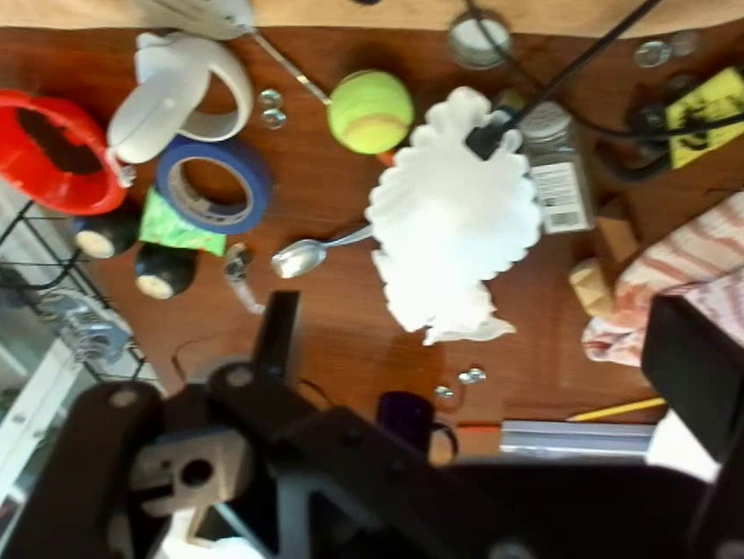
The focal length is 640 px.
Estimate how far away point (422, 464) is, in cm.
8.6
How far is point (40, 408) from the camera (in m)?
1.69
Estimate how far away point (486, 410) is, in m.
0.87
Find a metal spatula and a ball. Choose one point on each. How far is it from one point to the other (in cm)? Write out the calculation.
Metal spatula: pixel (191, 1), depth: about 47.7 cm
Ball: pixel (369, 97), depth: about 46.7 cm
Offset across the image: about 15.2 cm
Depth offset = 47.7 - 46.7 = 1.0 cm
Distance = sqrt(offset across the image^2 + depth offset^2) = sqrt(15.2^2 + 1.0^2) = 15.2 cm
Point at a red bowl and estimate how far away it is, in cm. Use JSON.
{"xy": [78, 194], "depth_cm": 63.7}
